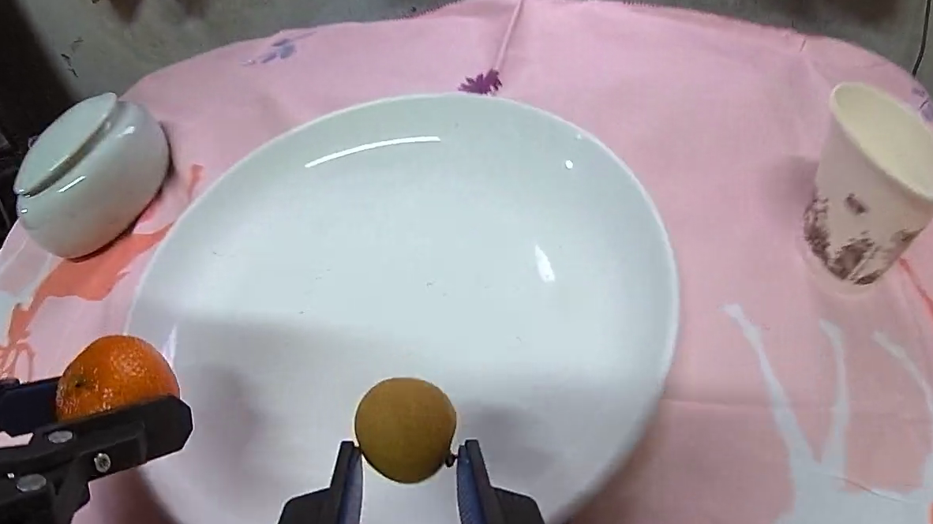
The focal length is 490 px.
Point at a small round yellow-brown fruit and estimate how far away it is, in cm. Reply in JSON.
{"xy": [407, 443], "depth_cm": 11.1}
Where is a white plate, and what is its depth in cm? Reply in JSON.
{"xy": [403, 261], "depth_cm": 23.3}
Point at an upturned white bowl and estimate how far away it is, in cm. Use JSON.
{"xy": [91, 174], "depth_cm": 27.1}
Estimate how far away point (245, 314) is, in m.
0.239
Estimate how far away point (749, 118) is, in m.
0.225
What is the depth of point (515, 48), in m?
0.299
